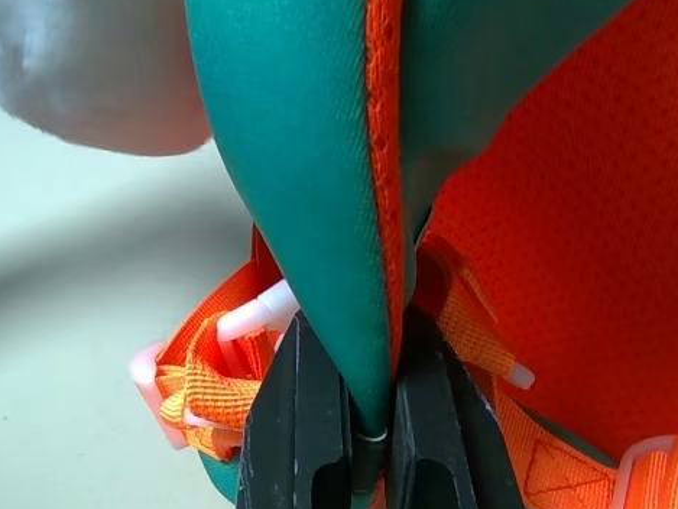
The backpack at [307, 154] lies at roughly 7.9 centimeters from the camera.
The scene depth at the spot at [366, 216] is 8.1 centimeters.
From the lens, the spot at [207, 284] is about 31.4 centimeters away.
Measured from the camera, the spot at [292, 145] is 7.9 centimeters away.
The spot at [317, 261] lies at roughly 8.8 centimeters from the camera.
The spot at [207, 284] and the backpack at [307, 154] are 24.6 centimeters apart.
